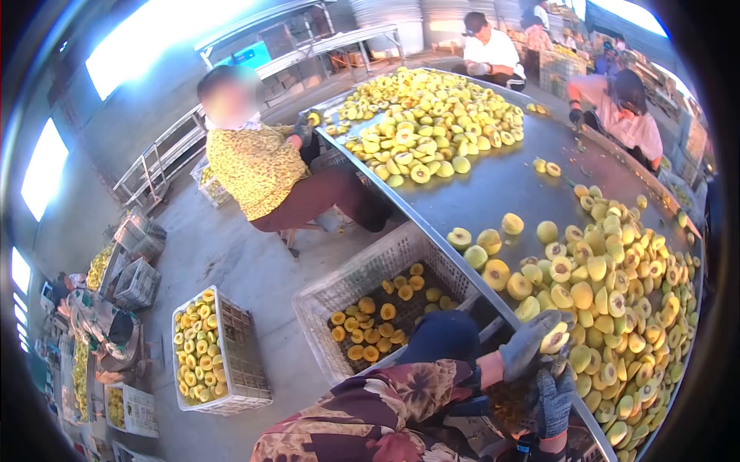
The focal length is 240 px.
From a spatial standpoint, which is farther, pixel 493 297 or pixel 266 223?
pixel 266 223

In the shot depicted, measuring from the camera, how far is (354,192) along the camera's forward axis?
0.888m

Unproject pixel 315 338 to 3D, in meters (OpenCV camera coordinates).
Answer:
(-0.145, 0.327, 0.671)

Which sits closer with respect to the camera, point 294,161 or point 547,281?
point 547,281

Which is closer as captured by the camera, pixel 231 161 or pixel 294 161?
pixel 231 161

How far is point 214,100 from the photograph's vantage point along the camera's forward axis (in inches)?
24.70

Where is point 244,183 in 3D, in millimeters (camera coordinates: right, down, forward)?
(-443, -187, 802)

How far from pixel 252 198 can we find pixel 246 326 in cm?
58.5

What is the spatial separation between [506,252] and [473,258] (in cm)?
11.9

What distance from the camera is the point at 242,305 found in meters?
1.112

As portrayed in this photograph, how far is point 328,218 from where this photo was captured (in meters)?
1.303

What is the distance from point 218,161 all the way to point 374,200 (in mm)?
617

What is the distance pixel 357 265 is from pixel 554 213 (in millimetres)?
682

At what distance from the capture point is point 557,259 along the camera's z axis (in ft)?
1.325

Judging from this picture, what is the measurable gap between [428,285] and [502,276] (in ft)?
1.558

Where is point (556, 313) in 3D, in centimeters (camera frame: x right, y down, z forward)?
(30.4, 12.6, 26.1)

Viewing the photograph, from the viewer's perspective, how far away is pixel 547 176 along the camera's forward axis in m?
0.632

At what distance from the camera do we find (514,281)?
42.8 cm

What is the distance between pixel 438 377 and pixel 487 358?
0.084 meters

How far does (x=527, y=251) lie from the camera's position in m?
0.506

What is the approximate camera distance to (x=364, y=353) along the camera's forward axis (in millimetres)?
798

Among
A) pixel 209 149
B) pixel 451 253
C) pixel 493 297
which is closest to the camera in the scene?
pixel 493 297

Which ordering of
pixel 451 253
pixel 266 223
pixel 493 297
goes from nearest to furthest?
1. pixel 493 297
2. pixel 451 253
3. pixel 266 223
